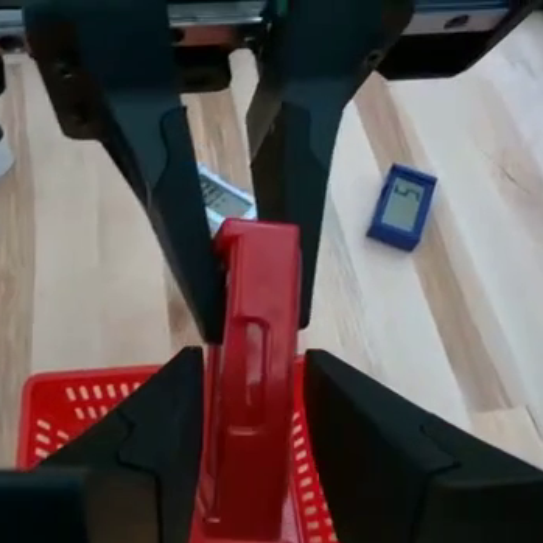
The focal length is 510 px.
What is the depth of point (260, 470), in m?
0.095
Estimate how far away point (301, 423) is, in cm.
27.3
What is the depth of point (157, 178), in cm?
11.3
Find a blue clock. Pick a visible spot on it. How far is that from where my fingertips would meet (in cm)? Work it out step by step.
Where the fingertips would meet: at (258, 369), depth ≈ 10.9 cm
Blue clock: at (409, 187), depth ≈ 37.7 cm
Ahead = object depth − fingertip depth = 37.7 − 10.9 = 26.8 cm
Right of the fingertips ≈ 13.9 cm
Down from the fingertips ≈ -9.0 cm
Total distance = √(ahead² + right² + down²) = √(26.8² + 13.9² + (-9.0)²) = 31.5 cm
